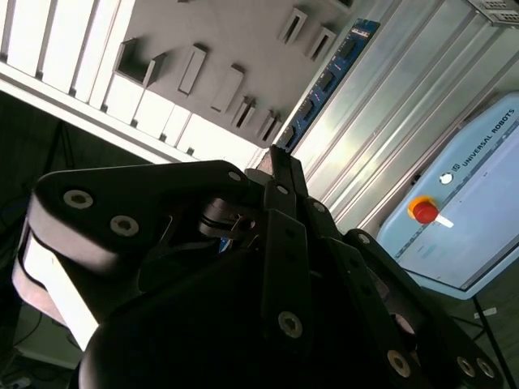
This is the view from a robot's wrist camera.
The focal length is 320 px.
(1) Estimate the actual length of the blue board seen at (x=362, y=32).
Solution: 3.2 inches.
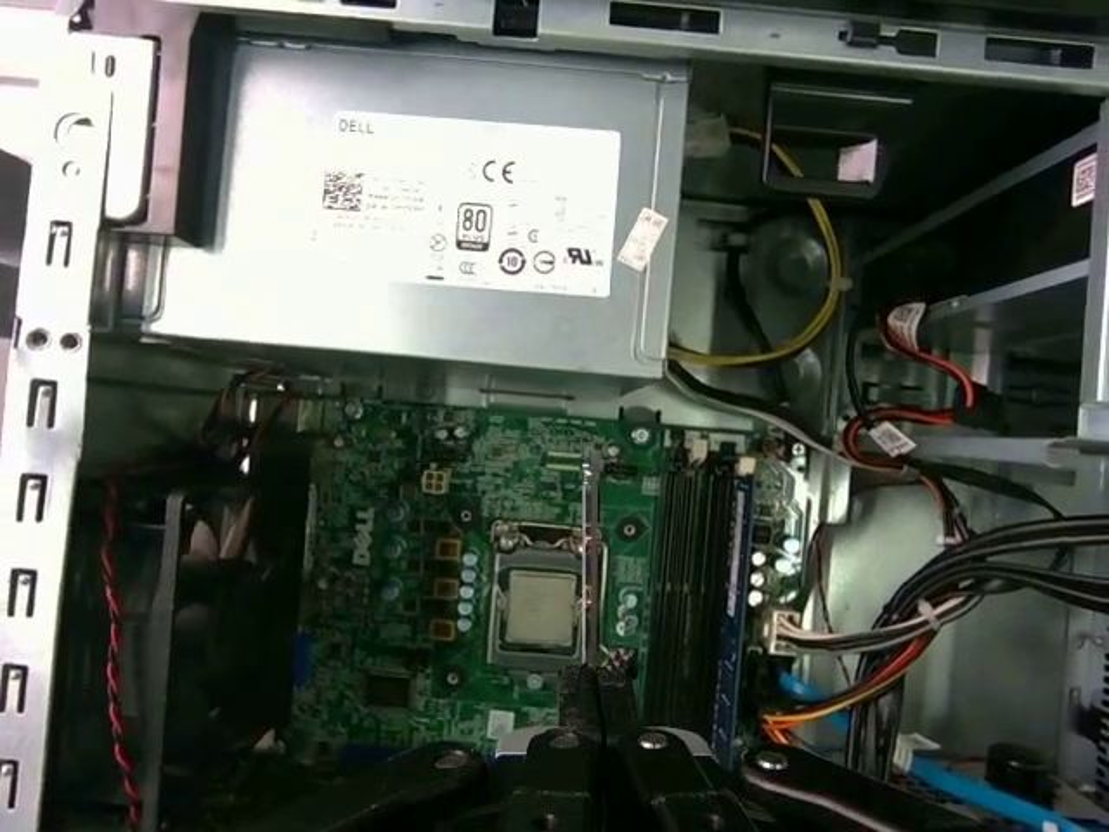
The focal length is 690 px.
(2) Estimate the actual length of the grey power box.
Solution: 4.6 inches.
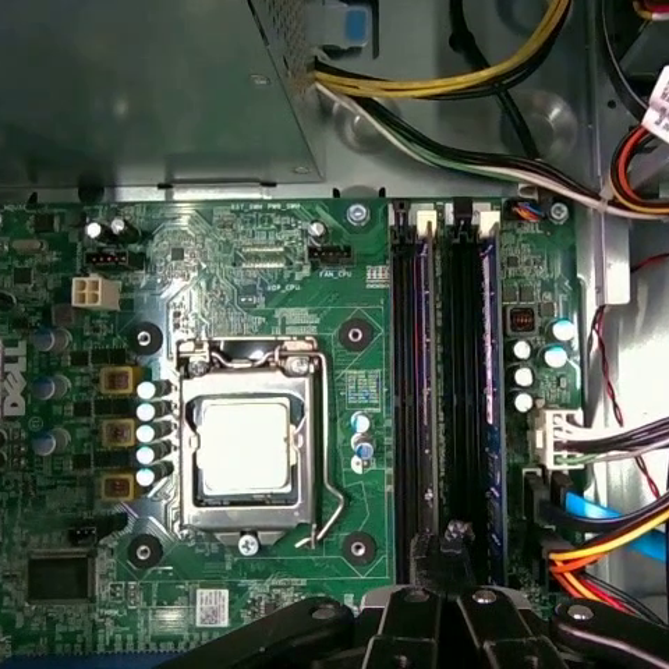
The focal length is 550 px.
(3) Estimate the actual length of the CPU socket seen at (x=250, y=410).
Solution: 2.6 inches.
